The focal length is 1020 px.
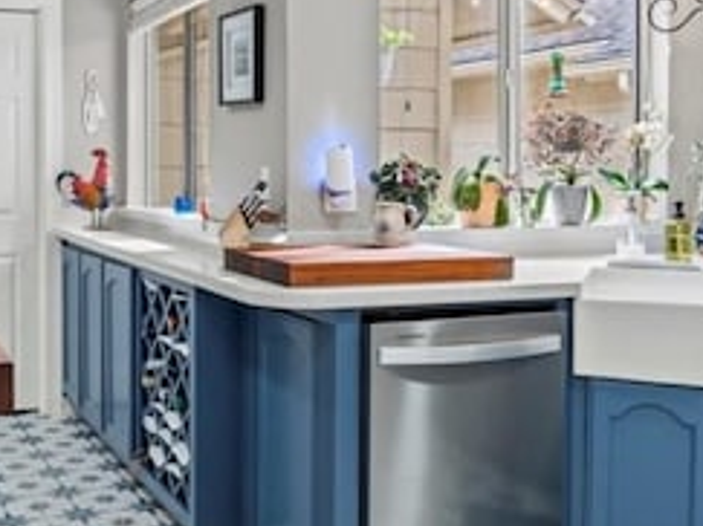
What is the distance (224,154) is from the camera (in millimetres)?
3703

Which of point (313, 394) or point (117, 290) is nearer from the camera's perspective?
point (313, 394)

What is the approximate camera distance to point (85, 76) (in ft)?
16.1

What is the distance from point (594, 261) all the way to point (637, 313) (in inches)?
28.4

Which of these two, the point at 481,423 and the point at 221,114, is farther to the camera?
the point at 221,114

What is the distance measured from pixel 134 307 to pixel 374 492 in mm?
1365

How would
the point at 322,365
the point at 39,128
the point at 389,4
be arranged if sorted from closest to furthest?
1. the point at 322,365
2. the point at 389,4
3. the point at 39,128

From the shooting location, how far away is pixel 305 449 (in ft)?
9.04

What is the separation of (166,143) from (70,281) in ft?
2.62

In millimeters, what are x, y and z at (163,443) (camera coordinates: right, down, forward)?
(-639, 612, 3447)

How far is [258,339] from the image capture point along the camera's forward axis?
303 centimetres

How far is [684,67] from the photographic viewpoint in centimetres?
389

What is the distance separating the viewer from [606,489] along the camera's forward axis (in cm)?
292

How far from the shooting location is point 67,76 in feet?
16.0

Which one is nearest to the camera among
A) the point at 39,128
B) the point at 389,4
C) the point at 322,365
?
the point at 322,365

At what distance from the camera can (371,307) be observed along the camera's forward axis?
8.55 ft

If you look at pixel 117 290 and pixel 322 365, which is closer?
pixel 322 365

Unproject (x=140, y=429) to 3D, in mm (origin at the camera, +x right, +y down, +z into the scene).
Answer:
(-775, 610, 3715)

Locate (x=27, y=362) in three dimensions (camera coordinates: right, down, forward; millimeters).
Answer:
(-1591, 498, 4892)

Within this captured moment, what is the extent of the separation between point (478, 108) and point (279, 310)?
4.37 ft

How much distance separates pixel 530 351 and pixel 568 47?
1434 millimetres

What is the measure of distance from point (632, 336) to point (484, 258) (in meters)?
0.42

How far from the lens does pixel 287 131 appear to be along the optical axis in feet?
10.5
